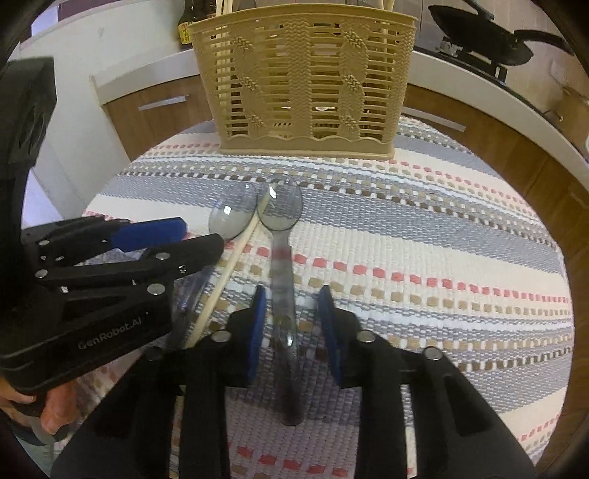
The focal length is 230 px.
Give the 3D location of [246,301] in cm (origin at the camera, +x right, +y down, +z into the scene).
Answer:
(-2.8, 3.7, 13.1)

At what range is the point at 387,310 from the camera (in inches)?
4.80

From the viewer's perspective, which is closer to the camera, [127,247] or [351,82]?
[127,247]

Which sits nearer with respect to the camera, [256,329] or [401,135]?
[256,329]

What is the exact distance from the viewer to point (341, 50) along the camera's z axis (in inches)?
4.81

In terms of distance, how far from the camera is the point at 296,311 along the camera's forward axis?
0.413 feet

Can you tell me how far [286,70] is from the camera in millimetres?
142

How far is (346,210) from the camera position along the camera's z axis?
0.548ft

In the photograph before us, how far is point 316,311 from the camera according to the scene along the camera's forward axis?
125 mm

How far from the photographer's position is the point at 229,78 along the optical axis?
0.15m

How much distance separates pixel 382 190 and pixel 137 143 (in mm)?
584

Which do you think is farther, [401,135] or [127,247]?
[401,135]

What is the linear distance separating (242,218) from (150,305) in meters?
0.11

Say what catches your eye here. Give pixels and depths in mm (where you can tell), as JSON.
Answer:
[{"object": "black pan", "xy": [493, 26]}, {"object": "chopstick", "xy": [235, 258], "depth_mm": 148}]

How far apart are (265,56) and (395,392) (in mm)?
209

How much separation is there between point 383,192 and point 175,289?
0.578 ft

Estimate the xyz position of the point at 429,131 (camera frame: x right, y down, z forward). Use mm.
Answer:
(182, -145, 238)

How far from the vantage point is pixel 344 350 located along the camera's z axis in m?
0.07
